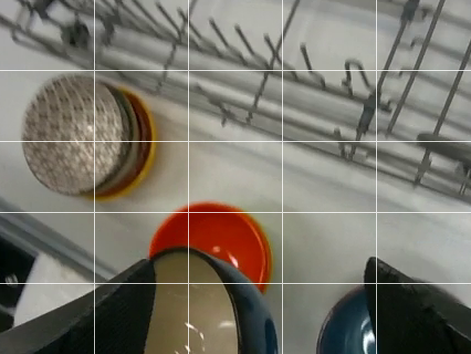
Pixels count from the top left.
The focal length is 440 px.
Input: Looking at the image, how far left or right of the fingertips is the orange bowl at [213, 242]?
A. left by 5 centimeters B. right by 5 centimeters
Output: A. left by 5 centimeters
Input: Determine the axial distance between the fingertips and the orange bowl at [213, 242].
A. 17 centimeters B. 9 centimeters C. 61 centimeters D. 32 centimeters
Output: A. 17 centimeters
